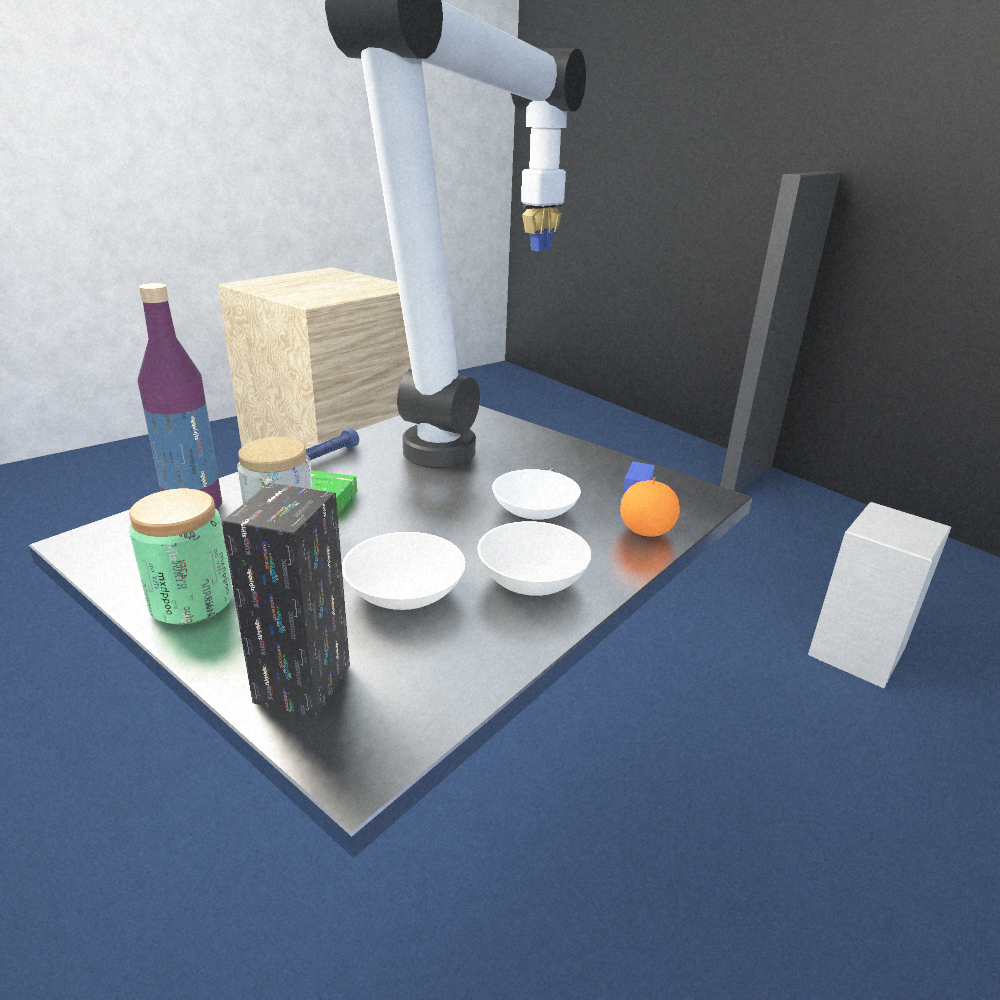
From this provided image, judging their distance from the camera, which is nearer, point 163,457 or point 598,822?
point 163,457

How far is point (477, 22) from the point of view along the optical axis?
3.086 ft

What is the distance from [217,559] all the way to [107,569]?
0.639 ft

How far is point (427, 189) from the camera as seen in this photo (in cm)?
92.0

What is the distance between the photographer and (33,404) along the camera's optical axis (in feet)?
9.702

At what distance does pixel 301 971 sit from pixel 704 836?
83.8 cm

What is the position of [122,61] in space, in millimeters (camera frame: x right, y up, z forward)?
(-1431, 1662, 2704)

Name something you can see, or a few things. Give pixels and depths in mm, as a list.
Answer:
- box (289, 595): 597 mm

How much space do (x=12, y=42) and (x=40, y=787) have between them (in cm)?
250.8

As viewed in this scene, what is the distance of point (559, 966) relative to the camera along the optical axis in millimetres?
1278

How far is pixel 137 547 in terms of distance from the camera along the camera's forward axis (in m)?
0.728

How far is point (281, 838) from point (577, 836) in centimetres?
61.9

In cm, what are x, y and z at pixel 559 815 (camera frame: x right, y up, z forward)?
(13.0, -68.8, 155.7)

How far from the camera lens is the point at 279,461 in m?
0.875

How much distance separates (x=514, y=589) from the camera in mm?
812

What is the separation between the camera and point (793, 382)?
9.929 feet

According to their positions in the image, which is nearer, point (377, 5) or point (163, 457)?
point (377, 5)

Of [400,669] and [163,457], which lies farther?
[163,457]
